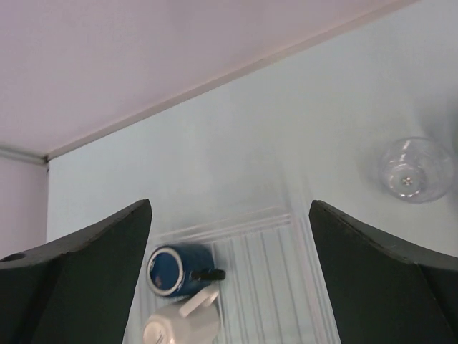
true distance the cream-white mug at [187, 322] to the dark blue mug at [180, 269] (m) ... 0.075
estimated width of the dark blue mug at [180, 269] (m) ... 0.110
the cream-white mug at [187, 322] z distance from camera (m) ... 0.408
